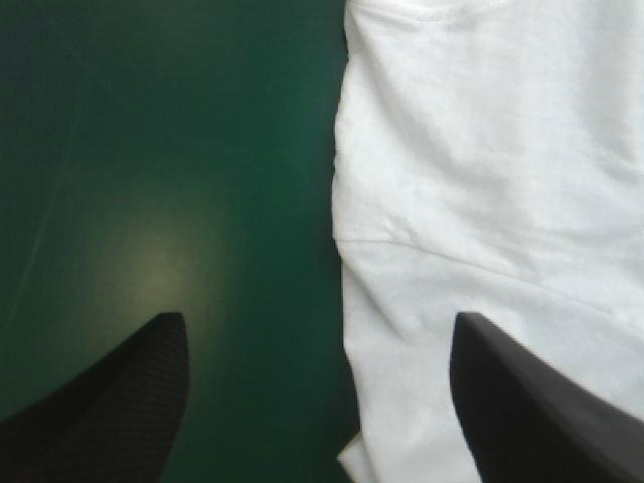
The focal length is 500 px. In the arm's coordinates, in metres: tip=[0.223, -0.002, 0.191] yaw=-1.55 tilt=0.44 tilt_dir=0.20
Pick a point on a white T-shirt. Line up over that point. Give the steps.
White T-shirt: at (488, 183)
Going straight down, the gripper lands at: (341, 301)
Gap right in the image ≈ 0.065 m
Gap up in the image ≈ 0.050 m
Image right, in the arm's axes = (cos(yaw), sin(yaw)) = (cos(-1.55), sin(-1.55)) = (0.021, -1.000)
Image up, in the arm's axes = (-sin(yaw), cos(yaw)) = (1.000, 0.021)
Move = gap right · image right + gap up · image up = 0.065 · (0.021, -1.000) + 0.050 · (1.000, 0.021) = (0.051, -0.064) m
Goal = tip + move = (0.223, -0.002) + (0.051, -0.064) = (0.274, -0.066) m
Length of the move = √(0.051² + (-0.064)²) = 0.082 m
Lined up before moving (within 0.02 m)? 0.082 ≥ 0.02, so no
